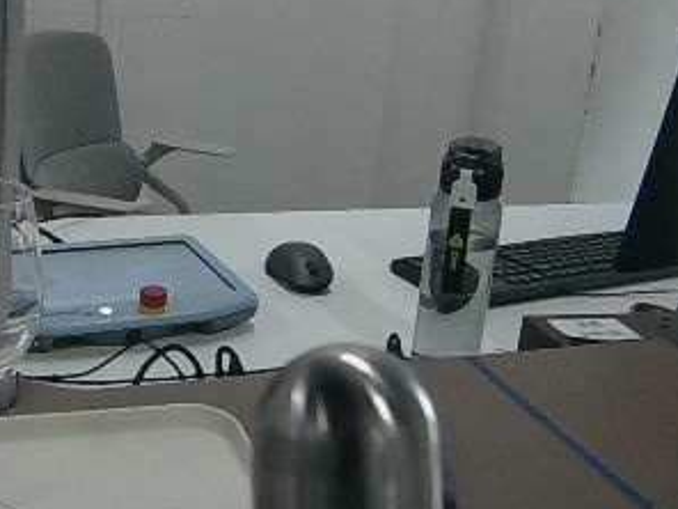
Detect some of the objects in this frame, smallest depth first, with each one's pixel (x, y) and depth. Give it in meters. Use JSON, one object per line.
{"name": "clear water bottle", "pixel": [466, 214], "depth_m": 1.028}
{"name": "black computer mouse", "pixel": [294, 264], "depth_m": 1.287}
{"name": "gray office chair", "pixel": [76, 157], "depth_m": 2.288}

